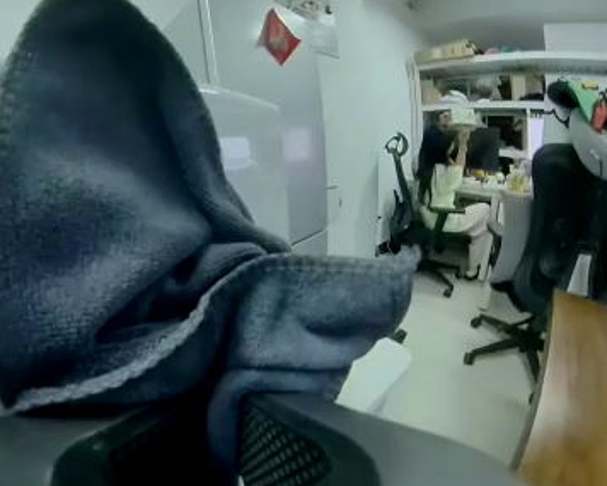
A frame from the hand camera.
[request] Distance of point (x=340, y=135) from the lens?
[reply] 1.56 m
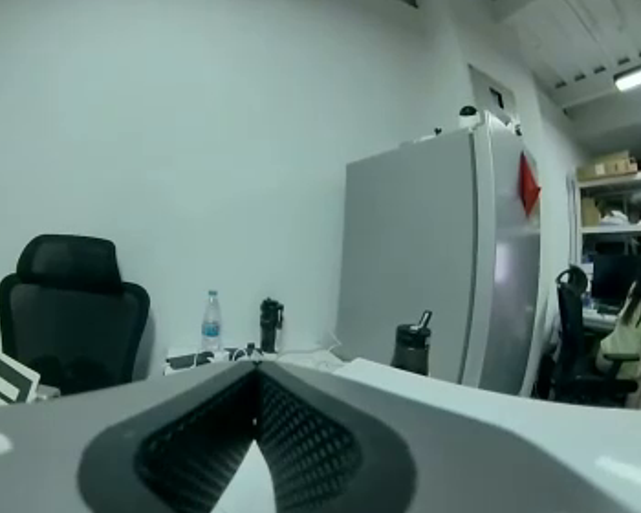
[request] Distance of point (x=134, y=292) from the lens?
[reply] 0.78 m
